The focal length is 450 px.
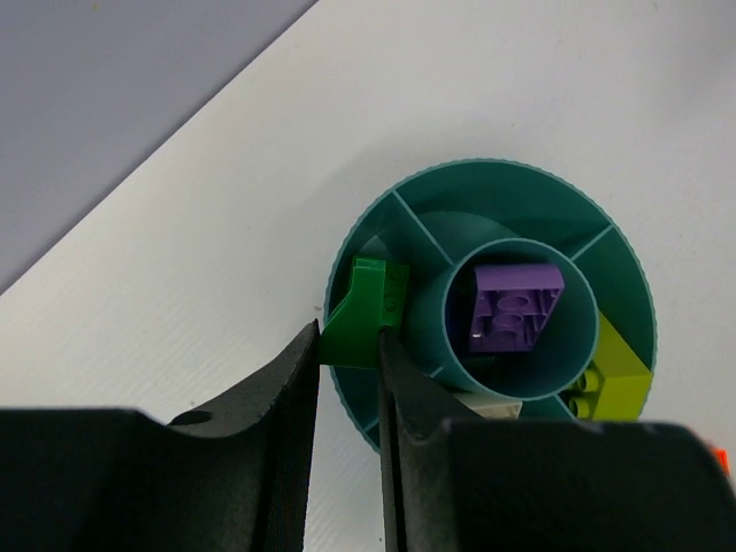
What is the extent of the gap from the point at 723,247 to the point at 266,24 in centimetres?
34.7

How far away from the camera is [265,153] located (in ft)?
0.951

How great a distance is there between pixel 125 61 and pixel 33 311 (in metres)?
0.153

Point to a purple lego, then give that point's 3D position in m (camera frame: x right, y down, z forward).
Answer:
[515, 306], at (0.059, 0.011, 0.177)

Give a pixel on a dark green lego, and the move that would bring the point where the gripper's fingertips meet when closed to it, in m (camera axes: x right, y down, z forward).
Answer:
[366, 308], offset (0.006, -0.008, -0.008)

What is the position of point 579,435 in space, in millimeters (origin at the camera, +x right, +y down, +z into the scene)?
(16, 12, 33)

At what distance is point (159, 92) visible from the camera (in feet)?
0.856

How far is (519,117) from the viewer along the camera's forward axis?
31.1 centimetres

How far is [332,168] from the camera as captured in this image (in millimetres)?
293

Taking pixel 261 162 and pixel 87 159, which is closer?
pixel 87 159

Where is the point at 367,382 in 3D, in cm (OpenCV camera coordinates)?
(0.0, 4.4, 19.2)

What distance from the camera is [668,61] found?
33.0 cm

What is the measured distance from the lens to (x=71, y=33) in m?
0.215

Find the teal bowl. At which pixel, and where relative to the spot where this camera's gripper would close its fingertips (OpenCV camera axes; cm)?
(506,175), offset (7.2, -6.7, 6.3)

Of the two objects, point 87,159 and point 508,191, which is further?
point 87,159

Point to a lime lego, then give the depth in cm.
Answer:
[612, 374], 17.8 cm

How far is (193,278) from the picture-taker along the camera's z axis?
0.898ft

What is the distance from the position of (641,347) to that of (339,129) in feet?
0.705

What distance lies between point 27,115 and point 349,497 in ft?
0.862

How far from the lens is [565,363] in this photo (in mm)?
178

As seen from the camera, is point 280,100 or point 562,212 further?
point 280,100
